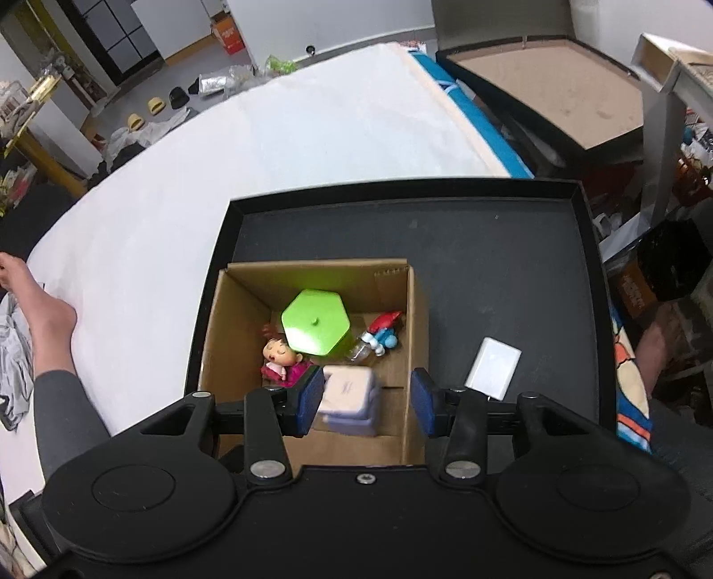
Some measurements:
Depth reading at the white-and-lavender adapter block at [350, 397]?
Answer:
~242 millimetres
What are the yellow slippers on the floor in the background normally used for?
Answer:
Wearing on the feet
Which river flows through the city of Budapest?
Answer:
The Danube
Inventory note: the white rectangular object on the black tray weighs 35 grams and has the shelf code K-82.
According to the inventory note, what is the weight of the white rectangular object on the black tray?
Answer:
35 grams
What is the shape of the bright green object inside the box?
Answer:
Roughly a pentagon
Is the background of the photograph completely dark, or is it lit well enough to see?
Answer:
Lit well enough to see
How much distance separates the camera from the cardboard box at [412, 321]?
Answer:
~204 millimetres
